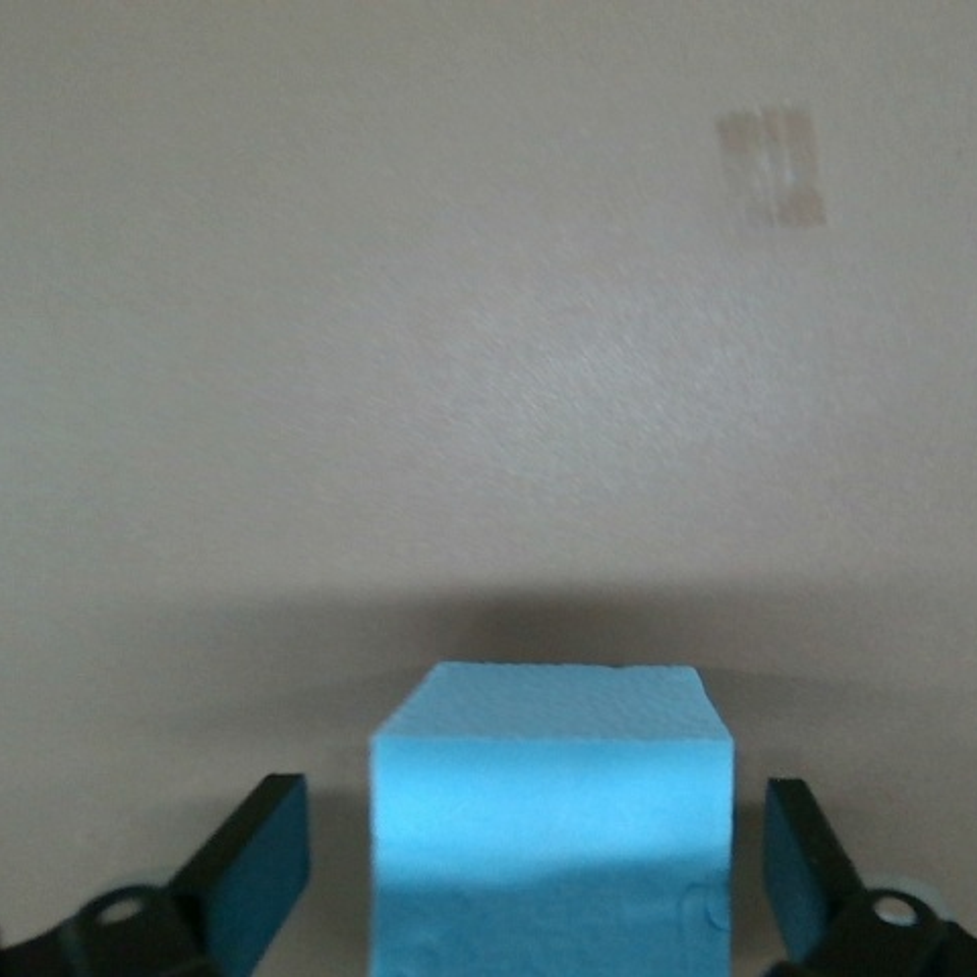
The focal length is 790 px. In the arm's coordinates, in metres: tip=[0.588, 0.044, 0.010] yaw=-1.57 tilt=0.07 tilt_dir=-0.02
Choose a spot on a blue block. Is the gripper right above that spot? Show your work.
Blue block: at (546, 825)
Going straight down, the gripper lands at: (538, 795)
Offset right in the image ~ 0.004 m
Offset up in the image ~ 0.014 m, ignoring height (the point only appears below the landing spot because of the viewpoint)
Image right, in the arm's axes = (cos(yaw), sin(yaw)) = (cos(-1.57), sin(-1.57)) = (0.001, -1.000)
Image up, in the arm's axes = (-sin(yaw), cos(yaw)) = (1.000, 0.001)
Move = offset right * image right + offset up * image up = 0.004 * (0.001, -1.000) + 0.014 * (1.000, 0.001) = (0.014, -0.004) m
Goal = tip + move = (0.588, 0.044) + (0.014, -0.004) = (0.602, 0.040) m
Distance to move = sqrt(0.014**2 + (-0.004)**2) = 0.015 m
Lined up (within 0.02 m)? 0.015 < 0.02, so yes
